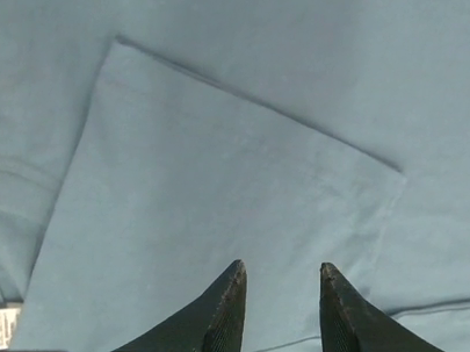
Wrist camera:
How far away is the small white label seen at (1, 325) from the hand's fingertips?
0.194 m.
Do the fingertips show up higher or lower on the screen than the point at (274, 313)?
Higher.
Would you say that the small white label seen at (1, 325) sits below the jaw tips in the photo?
Yes.
